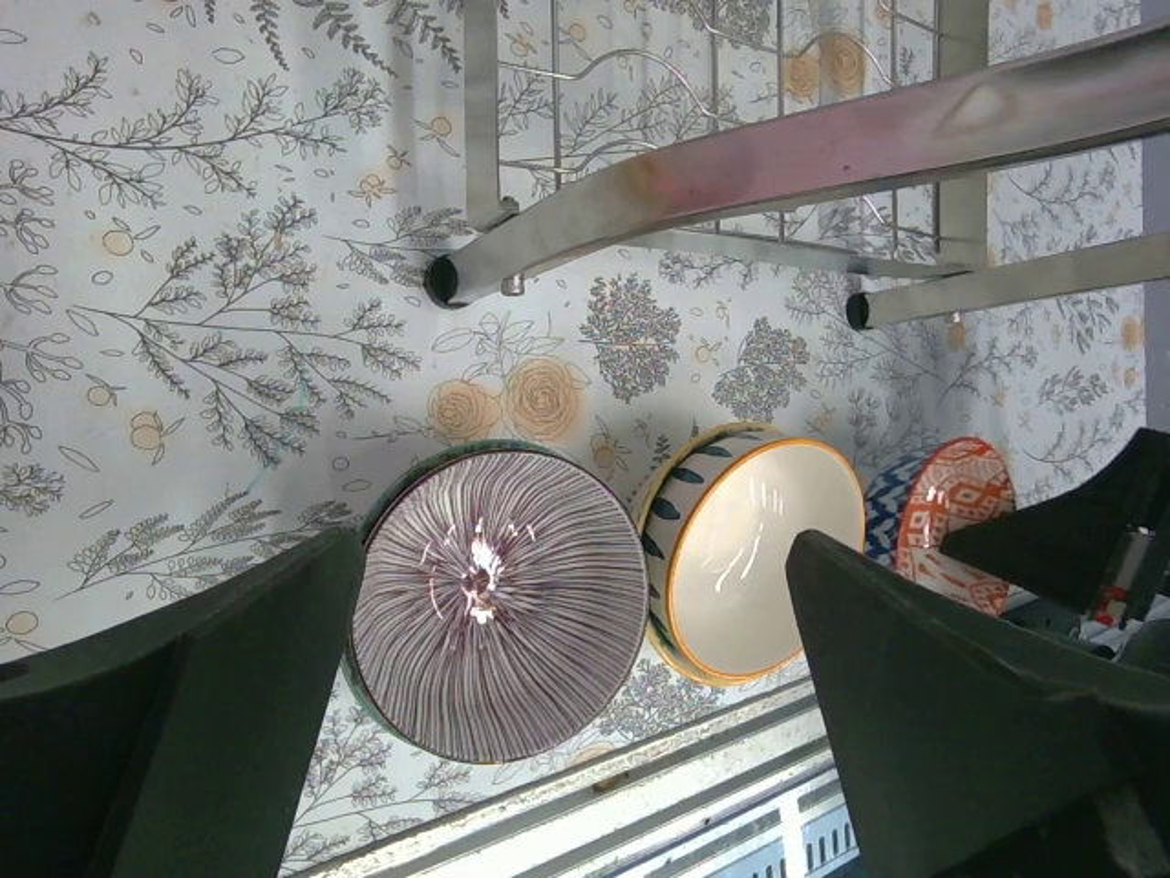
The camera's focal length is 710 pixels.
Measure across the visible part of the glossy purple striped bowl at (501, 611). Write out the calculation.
Physical size: about 11.4 cm
Opposite edges: (481, 762), (521, 444)
Size in the image = sqrt((521 - 481)^2 + (762 - 444)^2) = 321 px
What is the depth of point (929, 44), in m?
0.464
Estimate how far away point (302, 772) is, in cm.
11.9
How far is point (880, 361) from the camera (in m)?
0.451
